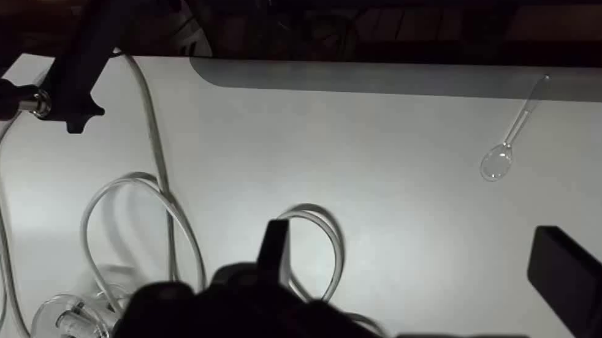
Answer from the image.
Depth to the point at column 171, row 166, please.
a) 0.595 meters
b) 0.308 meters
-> a)
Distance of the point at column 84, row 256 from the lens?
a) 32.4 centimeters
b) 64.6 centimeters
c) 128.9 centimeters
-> b)
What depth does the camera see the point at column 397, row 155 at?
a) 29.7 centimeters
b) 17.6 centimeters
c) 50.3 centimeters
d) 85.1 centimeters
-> c)
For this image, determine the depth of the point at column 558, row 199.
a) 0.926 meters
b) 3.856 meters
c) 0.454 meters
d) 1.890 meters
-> c)
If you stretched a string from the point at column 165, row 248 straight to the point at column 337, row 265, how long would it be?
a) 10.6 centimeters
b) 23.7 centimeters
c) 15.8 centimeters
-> b)
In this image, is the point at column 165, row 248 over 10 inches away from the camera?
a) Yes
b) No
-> a)
